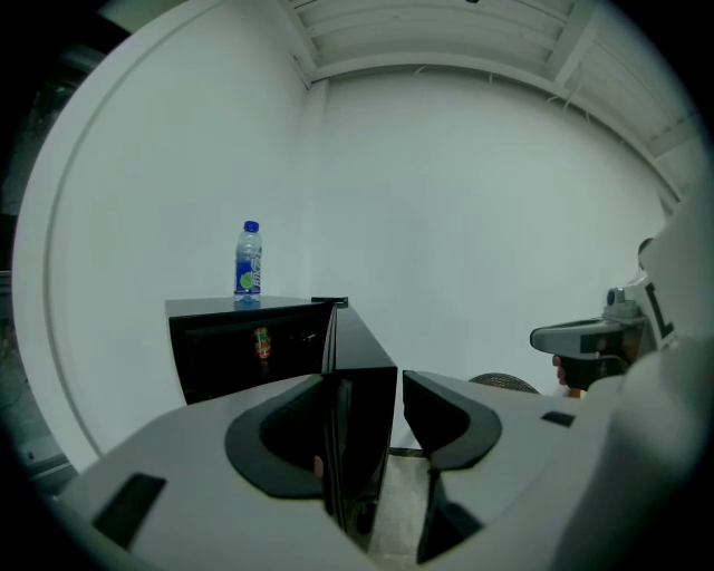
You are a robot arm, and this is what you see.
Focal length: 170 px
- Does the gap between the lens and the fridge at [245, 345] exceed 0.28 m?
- Yes.
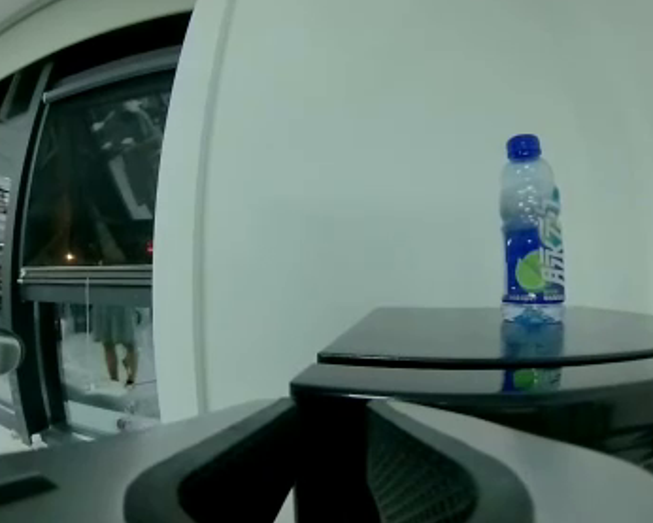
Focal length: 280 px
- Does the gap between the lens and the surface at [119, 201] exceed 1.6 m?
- No.
